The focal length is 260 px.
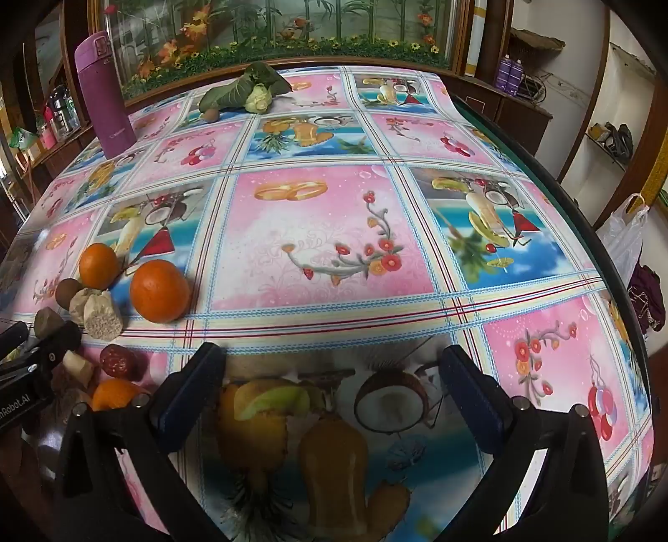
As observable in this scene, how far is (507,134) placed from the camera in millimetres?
287

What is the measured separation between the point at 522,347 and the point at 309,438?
0.400 feet

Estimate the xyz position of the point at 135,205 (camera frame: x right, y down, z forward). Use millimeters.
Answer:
(-182, -65, 181)

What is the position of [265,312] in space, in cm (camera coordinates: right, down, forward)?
(-3.3, 1.9, 12.6)

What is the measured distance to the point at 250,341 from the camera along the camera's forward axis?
0.383ft

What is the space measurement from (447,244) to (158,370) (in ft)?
0.611

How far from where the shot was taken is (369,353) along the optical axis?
11.4 centimetres

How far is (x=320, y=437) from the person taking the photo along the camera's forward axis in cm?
9.2

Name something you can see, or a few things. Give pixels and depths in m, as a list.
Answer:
- patterned counter [330,234]: 0.158 m

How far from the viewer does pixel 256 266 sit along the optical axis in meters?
0.143

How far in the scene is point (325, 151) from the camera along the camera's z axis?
22.1 cm

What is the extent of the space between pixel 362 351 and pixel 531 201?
235 millimetres

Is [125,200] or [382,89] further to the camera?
[382,89]

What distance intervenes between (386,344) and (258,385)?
0.204 ft

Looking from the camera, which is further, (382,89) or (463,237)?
(382,89)

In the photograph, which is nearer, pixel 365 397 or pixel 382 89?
pixel 365 397

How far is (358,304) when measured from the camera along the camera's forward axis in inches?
5.11

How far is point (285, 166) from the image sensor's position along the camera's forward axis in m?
0.203
